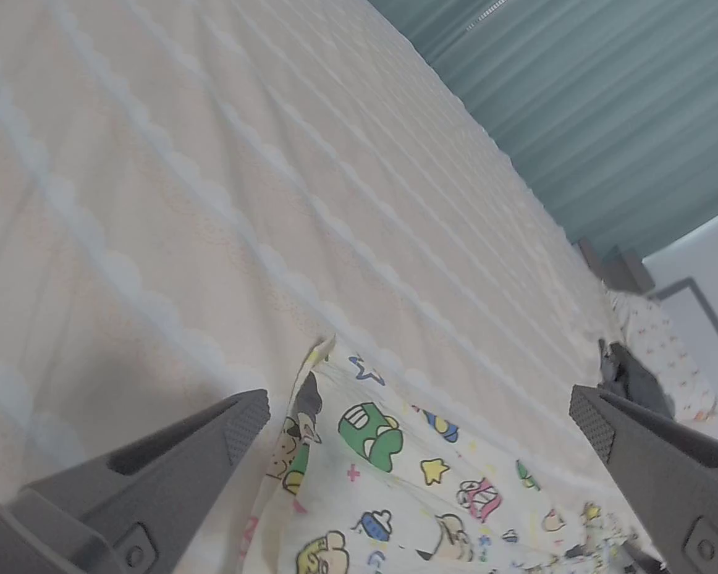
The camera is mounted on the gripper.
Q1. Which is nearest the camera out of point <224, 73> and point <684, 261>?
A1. point <224, 73>

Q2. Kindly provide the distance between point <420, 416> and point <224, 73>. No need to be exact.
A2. 0.34 m

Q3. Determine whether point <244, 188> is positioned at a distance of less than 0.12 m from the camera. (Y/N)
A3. N

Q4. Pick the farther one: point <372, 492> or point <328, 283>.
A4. point <328, 283>

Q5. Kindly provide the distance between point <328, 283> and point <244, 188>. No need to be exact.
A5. 0.09 m

